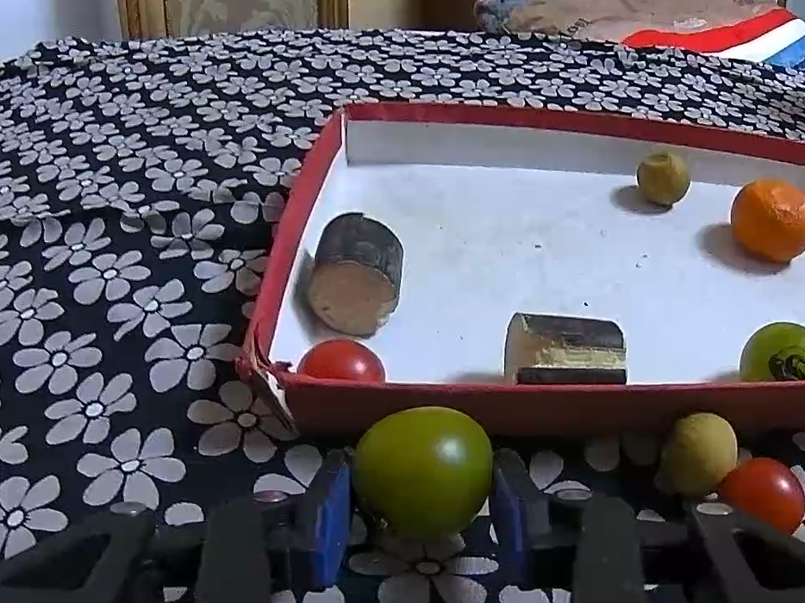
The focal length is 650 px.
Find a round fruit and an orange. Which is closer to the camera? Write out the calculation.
Round fruit: pixel (425, 463), depth ~ 13.7 cm
Orange: pixel (770, 218), depth ~ 27.3 cm
Compare the depths: 13.7 < 27.3
Closer to the camera: round fruit
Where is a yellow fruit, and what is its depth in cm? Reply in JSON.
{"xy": [702, 444], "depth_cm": 17.7}
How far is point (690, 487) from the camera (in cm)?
17.9
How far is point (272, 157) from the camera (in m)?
0.359
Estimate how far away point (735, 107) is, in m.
0.500
